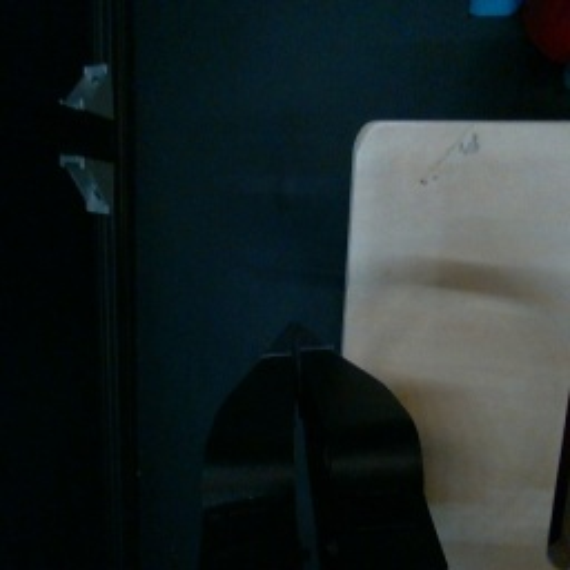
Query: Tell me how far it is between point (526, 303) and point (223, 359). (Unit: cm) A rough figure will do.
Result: Around 22 cm
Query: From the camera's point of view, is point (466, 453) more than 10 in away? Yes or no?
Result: No
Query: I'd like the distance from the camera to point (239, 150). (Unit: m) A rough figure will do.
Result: Around 0.27 m
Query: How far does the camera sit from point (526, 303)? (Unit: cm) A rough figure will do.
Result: Around 12 cm
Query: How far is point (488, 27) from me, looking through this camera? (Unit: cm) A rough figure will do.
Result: Around 22 cm
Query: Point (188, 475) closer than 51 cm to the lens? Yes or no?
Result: Yes
